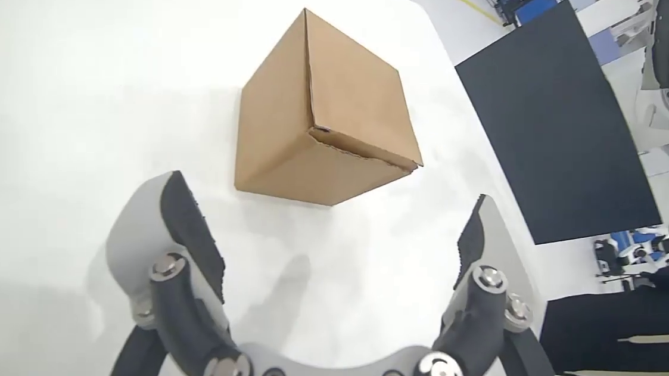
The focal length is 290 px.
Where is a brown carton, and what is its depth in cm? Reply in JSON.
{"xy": [326, 127], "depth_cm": 13.1}
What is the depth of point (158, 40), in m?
0.182
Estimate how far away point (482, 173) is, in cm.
46.8
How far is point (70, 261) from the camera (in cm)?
12.4
